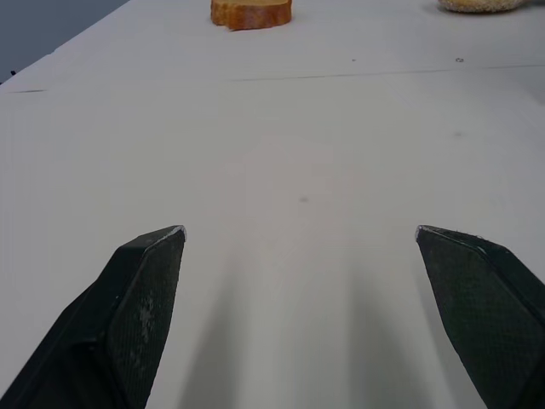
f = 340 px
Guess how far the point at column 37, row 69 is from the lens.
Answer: 0.363 m or so.
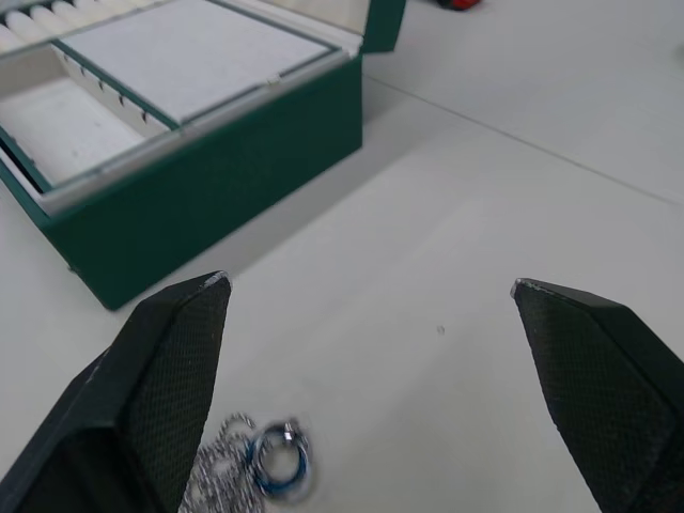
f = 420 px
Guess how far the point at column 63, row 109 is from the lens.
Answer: 0.227 m or so.
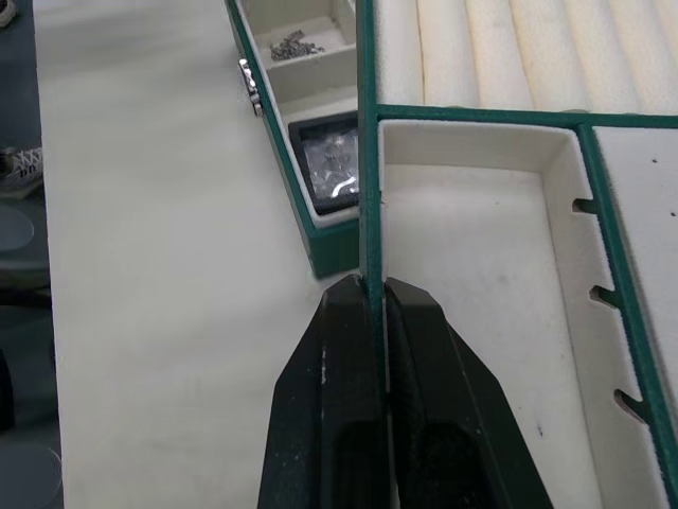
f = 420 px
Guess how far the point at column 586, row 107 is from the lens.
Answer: 0.119 m or so.
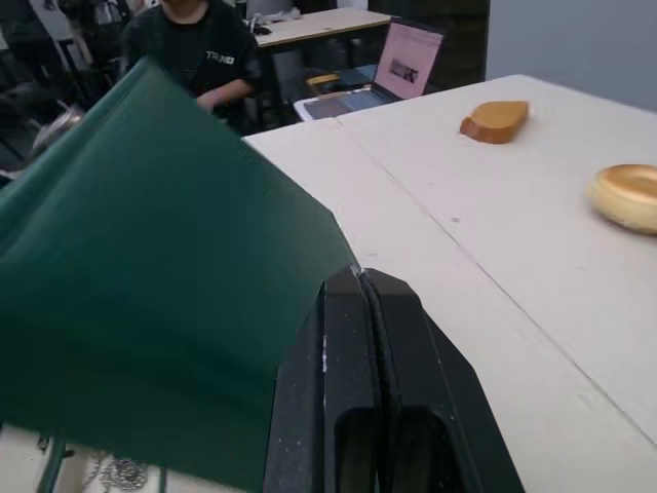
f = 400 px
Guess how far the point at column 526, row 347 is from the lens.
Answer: 0.274 m or so.
